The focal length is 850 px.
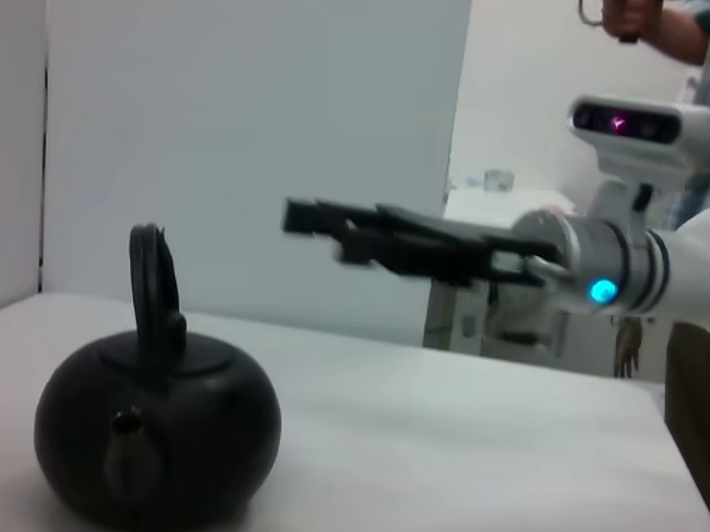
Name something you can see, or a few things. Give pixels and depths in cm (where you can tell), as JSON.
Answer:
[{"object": "person", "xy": [705, 32]}, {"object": "teapot", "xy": [158, 424], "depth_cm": 40.7}]

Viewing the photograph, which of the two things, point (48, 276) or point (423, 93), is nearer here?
point (423, 93)

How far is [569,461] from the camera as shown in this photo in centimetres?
60.8

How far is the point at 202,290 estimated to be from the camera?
85.9 centimetres

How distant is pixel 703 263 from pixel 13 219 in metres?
0.610

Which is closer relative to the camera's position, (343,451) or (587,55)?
(343,451)

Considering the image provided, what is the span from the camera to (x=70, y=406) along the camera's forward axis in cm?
41.9

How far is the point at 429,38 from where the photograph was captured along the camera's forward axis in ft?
2.521

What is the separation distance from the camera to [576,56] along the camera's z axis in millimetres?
2566

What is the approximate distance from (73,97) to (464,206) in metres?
1.536

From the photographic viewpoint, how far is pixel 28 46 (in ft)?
2.585

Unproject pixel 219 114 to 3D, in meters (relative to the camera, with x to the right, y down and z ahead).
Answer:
(-0.130, -0.146, 0.813)

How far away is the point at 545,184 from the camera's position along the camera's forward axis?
2.662 metres

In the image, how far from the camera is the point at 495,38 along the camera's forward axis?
2.582 metres

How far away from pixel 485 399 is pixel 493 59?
6.718 ft

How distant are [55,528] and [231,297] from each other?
1.389ft

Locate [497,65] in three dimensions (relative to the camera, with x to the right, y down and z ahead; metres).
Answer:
(0.427, -0.604, 2.597)

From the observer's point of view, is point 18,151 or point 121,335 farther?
point 18,151
